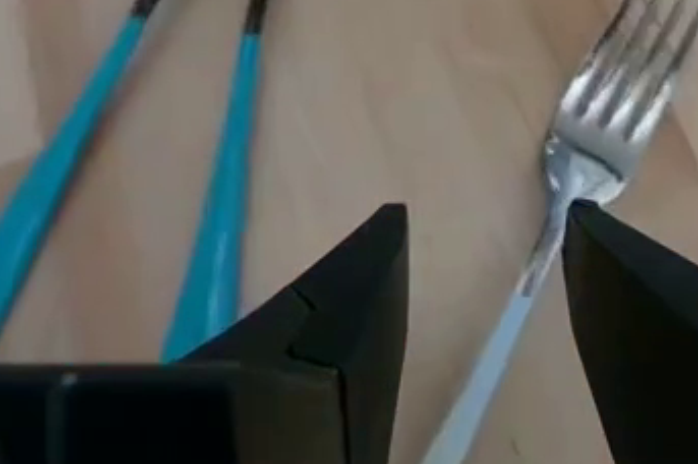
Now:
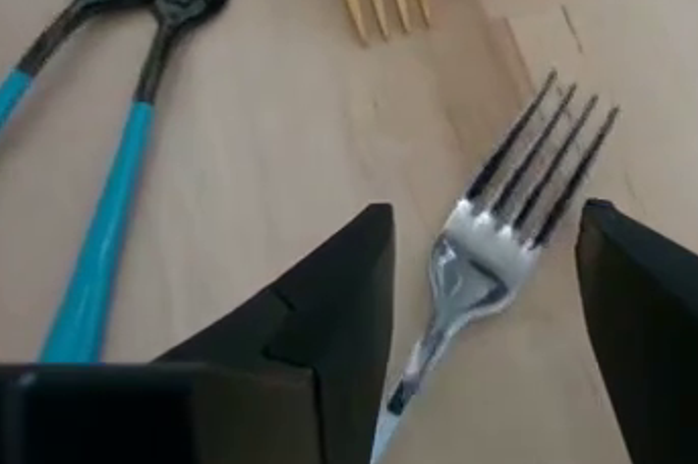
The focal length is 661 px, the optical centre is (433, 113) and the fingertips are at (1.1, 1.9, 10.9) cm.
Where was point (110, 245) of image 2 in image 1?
[238, 172]
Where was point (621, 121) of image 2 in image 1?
out of view
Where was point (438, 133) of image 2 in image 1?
[532, 46]
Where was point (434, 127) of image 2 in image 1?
[528, 40]
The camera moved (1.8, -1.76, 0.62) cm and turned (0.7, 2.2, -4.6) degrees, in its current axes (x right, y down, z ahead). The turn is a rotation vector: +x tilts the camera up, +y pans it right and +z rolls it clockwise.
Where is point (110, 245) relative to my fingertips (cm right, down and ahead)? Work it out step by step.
Same point in image 1: (238, 172)
Lens distortion: small
With the camera's turn undone = (238, 172) rotated by (-0.7, -2.2, 4.6) degrees = (205, 164)
Shift in x = 205 - 110 = 95 px
Pixels from centre = 205 - 433 = -228 px
Depth = (focal length * move right - pixels from centre * move ahead) / shift = (661 * 1.8 - (-228) * 0.62) / 95 = (1189.8 - (-141.36)) / 95 = 1331.16 / 95 = 14.0 cm
Right of the camera = (x - centre x) * depth / focal length = (110 - 433) * 14.0 / 661 = -6.8 cm
Down from the camera = (y - centre y) * depth / focal length = (245 - 113) * 14.0 / 661 = 2.8 cm
Offset = (right, down, depth) - fingertips = (-6.8, 2.8, 14.0) - (1.1, 1.9, 10.9) = (-7.9, 0.9, 3.1) cm
Is that point where the fingertips would close? no
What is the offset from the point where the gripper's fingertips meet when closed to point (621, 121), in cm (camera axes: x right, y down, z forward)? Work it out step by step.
Same point in image 1: out of view, so can't triangulate
Depth by eye: about 16.3 cm
Right of the camera = (x - centre x) * depth / focal length = (621 - 433) * 16.3 / 661 = 4.6 cm
Down from the camera = (y - centre y) * depth / focal length = (121 - 113) * 16.3 / 661 = 0.2 cm
Offset = (right, down, depth) - fingertips = (4.6, 0.2, 16.3) - (1.1, 1.9, 10.9) = (3.5, -1.7, 5.4) cm
Is that point where the fingertips would close? no
